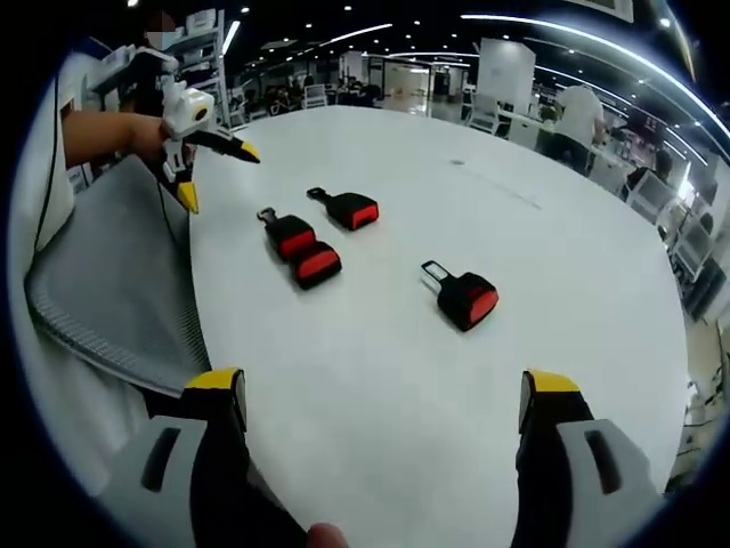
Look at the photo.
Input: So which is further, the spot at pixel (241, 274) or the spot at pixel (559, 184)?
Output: The spot at pixel (559, 184).
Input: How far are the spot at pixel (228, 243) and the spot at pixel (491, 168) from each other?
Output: Approx. 711 millimeters.
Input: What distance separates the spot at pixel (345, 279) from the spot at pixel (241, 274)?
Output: Approx. 140 millimeters.
